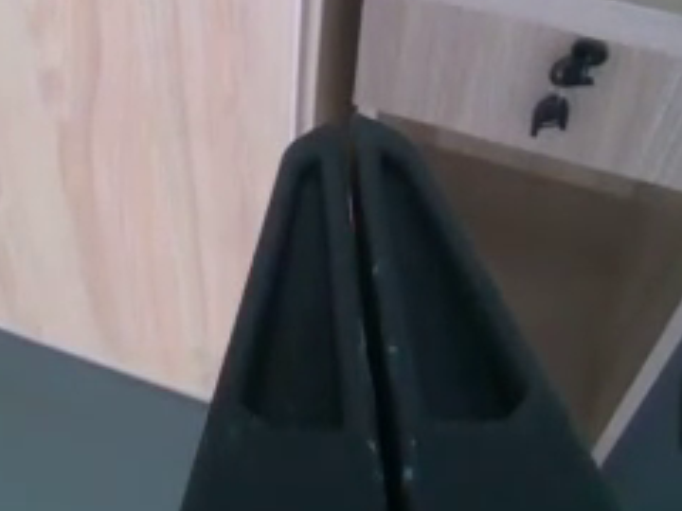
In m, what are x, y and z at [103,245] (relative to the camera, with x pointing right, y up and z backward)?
(-0.226, 0.008, -0.880)

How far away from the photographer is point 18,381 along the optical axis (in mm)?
1089

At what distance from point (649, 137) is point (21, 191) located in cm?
54.2

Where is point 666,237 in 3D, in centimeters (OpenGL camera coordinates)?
(29.4, 1.7, -87.5)

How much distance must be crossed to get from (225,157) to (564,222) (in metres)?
0.573

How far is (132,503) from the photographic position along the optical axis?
1.024 meters

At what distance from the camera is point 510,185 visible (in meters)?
1.207

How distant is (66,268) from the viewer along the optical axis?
927 mm

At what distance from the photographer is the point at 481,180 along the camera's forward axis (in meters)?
1.210

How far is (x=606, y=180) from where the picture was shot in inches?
46.86

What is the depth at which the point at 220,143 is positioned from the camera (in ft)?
2.400

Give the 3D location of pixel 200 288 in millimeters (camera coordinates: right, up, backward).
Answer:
(-134, -33, -895)

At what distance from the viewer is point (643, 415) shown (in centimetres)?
121.1

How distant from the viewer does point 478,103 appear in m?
0.652
